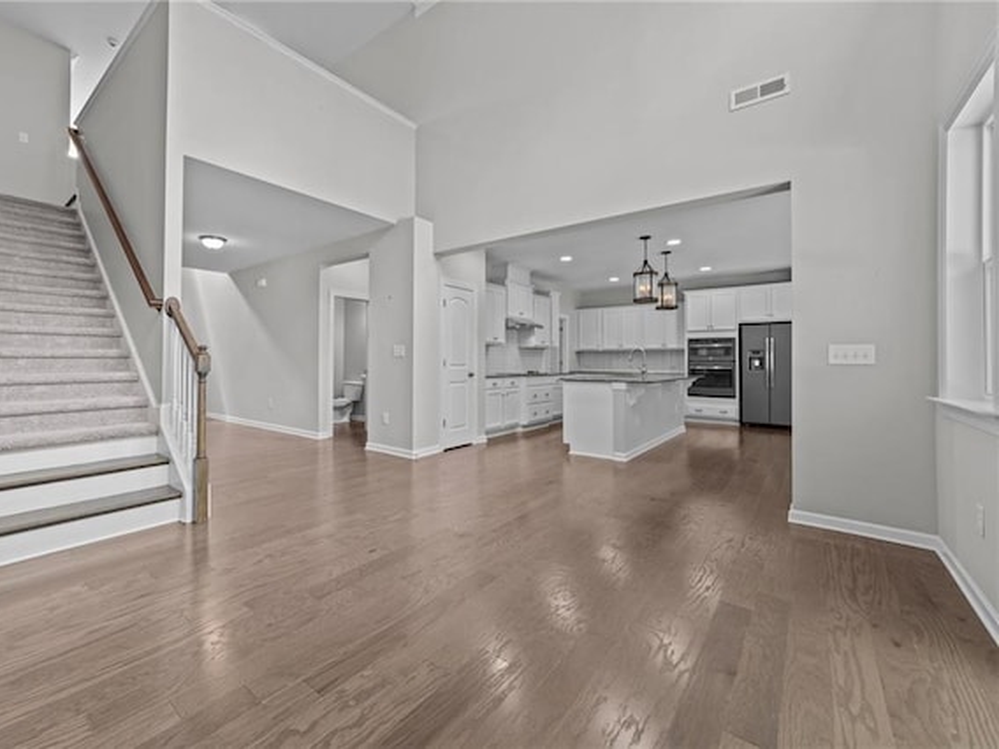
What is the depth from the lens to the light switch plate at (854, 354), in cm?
284.4
